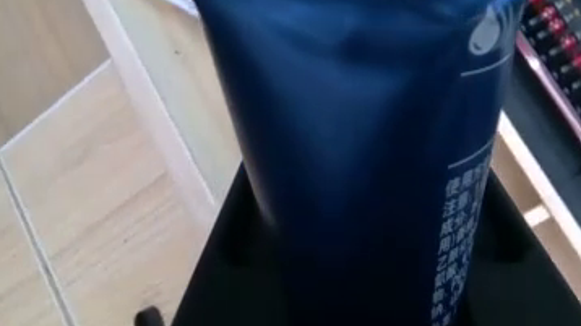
**Question:** For this image, determine the depth of the tube at (365, 77). Tell me briefly.
**Answer:** The camera sees the tube at (365, 77) at a depth of 5.2 centimetres.

**Question:** For this image, determine the depth of the point at (112, 257). Tell me briefly.
**Answer:** The camera sees the point at (112, 257) at a depth of 37.0 centimetres.

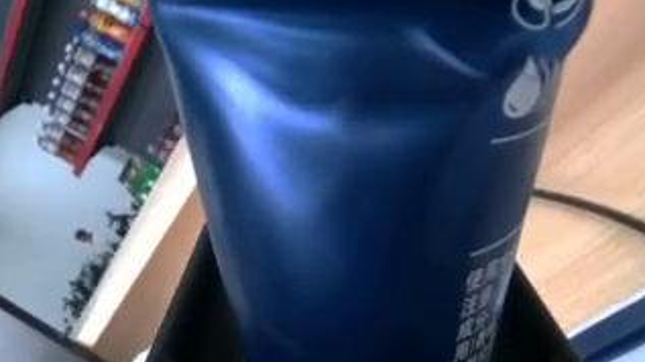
**Question:** For this image, determine the depth of the tube at (353, 137). Tell me briefly.
**Answer:** The camera sees the tube at (353, 137) at a depth of 5.4 centimetres.

**Question:** For this image, determine the depth of the point at (298, 350). Tell me briefly.
**Answer:** The camera sees the point at (298, 350) at a depth of 6.5 centimetres.

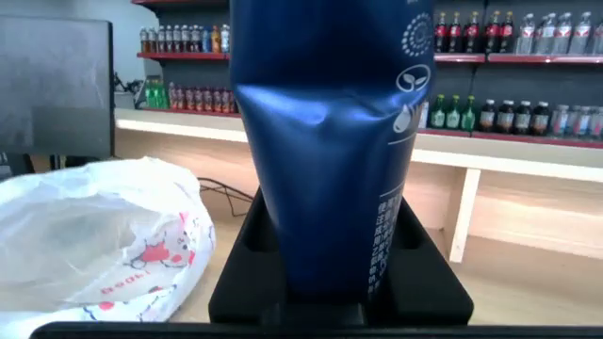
**Question:** For this image, determine the depth of the point at (30, 267). Tell me briefly.
**Answer:** The camera sees the point at (30, 267) at a depth of 40.6 centimetres.

**Question:** For this image, determine the depth of the blue pouch at (329, 141). Tell me briefly.
**Answer:** The camera sees the blue pouch at (329, 141) at a depth of 5.5 centimetres.

